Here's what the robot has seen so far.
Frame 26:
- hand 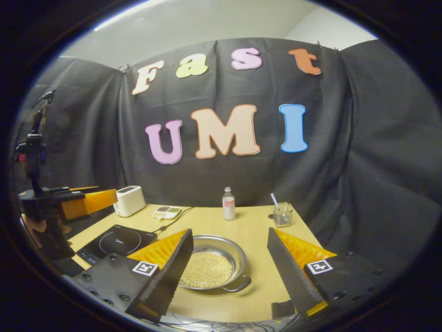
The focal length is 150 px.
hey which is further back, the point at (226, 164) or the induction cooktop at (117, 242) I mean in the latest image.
The more distant is the point at (226, 164).
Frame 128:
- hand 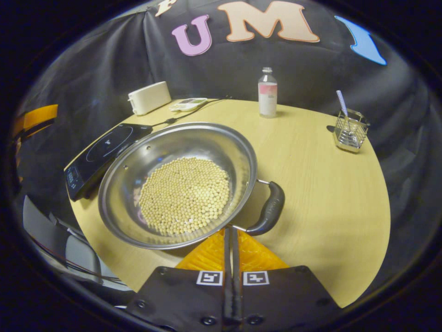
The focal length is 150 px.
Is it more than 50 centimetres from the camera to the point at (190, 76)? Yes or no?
Yes.
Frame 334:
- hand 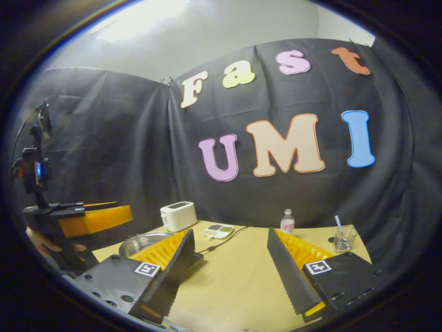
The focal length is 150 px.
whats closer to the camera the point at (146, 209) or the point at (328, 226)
That would be the point at (328, 226).
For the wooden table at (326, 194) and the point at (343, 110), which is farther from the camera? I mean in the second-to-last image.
That's the point at (343, 110).
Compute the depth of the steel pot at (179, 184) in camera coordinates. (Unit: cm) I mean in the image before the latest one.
Depth: 25.8 centimetres.
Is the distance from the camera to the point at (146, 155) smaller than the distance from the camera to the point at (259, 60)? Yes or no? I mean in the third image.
No.
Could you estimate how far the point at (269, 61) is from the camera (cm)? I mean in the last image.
65.3 centimetres.
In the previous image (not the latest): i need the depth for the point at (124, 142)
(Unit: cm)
It's about 34.7 centimetres away.
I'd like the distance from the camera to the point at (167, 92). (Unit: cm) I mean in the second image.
Approximately 67.8 centimetres.
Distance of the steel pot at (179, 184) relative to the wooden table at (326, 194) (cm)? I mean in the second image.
Roughly 27.0 centimetres in a straight line.
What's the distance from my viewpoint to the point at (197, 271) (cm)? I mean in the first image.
Estimated at 34.4 centimetres.
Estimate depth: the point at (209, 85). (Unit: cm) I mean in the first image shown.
I'd estimate 77.1 centimetres.
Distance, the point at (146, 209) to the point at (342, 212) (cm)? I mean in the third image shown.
Close to 117.2 centimetres.
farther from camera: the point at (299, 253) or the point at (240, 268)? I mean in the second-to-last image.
The point at (299, 253) is further away.
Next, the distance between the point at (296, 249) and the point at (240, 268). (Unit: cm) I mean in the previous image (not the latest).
13.5 centimetres or so.
